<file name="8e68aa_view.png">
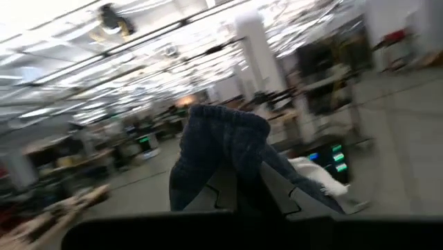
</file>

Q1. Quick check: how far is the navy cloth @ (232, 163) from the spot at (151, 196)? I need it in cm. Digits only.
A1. 398

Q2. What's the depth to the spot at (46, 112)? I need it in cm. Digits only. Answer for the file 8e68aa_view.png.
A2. 519

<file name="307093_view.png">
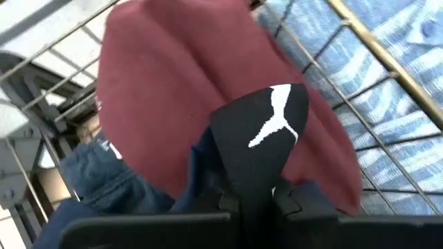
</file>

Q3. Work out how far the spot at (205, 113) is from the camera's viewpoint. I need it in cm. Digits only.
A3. 11

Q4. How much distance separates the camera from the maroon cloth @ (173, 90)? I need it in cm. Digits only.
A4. 11

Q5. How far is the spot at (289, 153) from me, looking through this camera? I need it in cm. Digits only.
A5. 8

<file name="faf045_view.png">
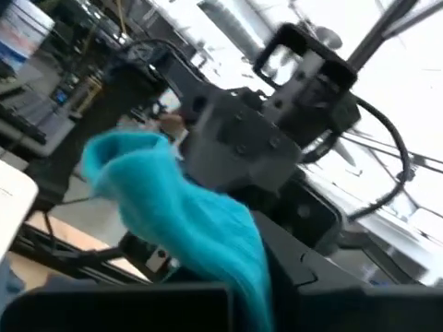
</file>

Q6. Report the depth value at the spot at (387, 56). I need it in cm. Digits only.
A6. 362

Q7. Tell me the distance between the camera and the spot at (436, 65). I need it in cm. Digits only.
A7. 323

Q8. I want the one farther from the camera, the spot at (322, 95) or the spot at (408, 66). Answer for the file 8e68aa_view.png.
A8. spot at (408, 66)

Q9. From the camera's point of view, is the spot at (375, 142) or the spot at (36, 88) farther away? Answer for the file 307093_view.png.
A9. spot at (36, 88)

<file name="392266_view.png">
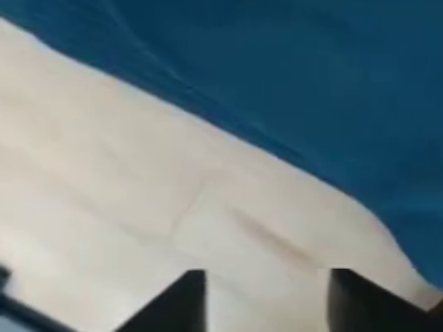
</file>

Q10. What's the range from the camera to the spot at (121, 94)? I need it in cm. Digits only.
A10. 24

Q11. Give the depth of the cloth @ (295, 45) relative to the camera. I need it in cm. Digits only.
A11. 21

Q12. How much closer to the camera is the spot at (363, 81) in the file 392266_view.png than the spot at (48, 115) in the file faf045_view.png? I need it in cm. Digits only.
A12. 81

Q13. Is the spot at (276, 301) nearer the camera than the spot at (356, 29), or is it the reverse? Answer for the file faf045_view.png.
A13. spot at (276, 301)

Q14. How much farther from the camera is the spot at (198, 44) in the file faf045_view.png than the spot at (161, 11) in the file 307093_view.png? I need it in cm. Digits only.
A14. 482

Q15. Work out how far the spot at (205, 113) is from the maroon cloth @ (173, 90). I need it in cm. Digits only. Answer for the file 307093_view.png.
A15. 2

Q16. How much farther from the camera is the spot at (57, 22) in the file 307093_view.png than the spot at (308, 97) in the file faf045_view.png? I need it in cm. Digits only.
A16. 109

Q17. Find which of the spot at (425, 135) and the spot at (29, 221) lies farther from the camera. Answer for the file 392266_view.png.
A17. spot at (29, 221)

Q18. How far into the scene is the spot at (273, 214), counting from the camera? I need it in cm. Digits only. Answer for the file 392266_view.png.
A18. 26

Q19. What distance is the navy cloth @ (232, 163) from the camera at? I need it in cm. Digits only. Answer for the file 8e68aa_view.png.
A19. 10

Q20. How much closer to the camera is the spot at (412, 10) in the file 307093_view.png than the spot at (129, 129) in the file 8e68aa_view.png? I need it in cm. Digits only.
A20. 528

